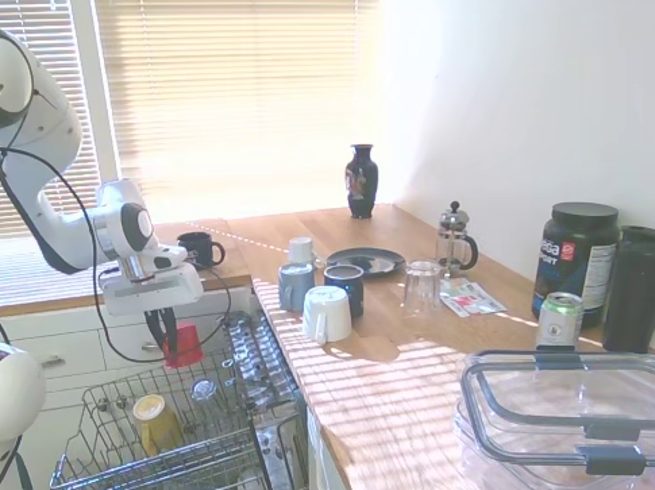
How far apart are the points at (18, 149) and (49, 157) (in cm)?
3.7
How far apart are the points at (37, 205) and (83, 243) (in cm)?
9.7
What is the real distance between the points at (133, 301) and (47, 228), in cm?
24.5
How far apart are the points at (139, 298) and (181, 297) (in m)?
0.09
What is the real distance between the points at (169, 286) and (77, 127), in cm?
37.3
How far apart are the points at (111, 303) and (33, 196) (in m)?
0.32
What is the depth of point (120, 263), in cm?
98.4
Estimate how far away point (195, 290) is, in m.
0.99
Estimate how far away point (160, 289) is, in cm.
101.1
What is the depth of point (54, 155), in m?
0.69
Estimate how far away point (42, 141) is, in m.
0.66
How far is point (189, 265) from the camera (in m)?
1.00
